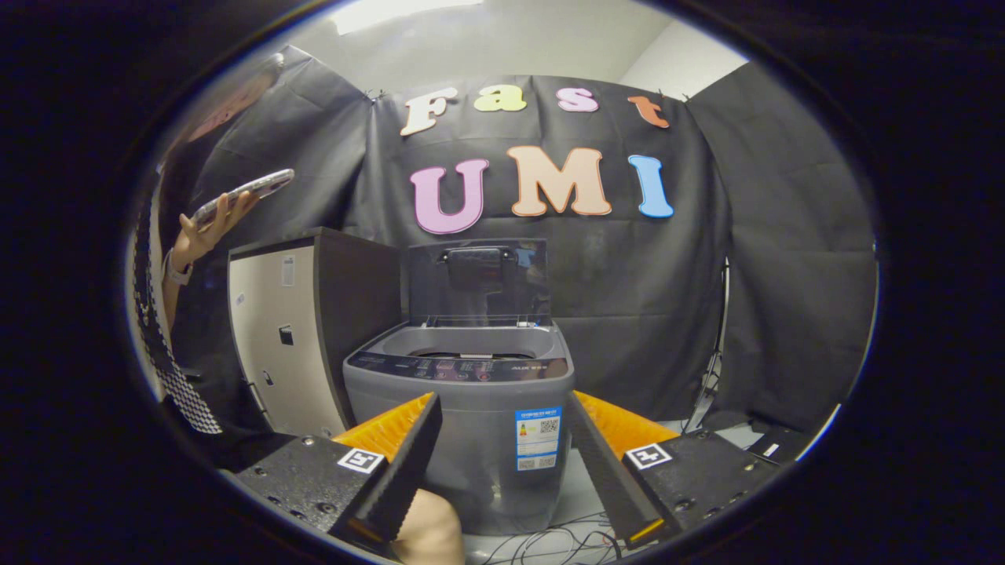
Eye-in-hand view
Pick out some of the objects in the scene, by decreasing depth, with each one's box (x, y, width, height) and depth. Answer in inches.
1. colorful letter: [411, 159, 78, 75], 33.2 in
2. black curtain: [345, 75, 384, 345], 31.9 in
3. colorful letter: [628, 155, 46, 63], 30.8 in
4. colorful letter: [506, 146, 106, 70], 30.5 in
5. gray washing machine: [343, 239, 231, 296], 24.2 in

